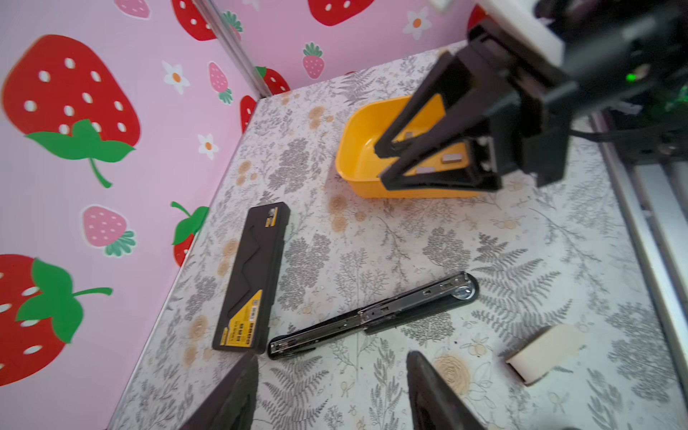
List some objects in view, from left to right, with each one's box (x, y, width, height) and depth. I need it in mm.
black rectangular box: [212, 202, 78, 152]; 374 mm
white eraser block: [506, 324, 80, 61]; 224 mm

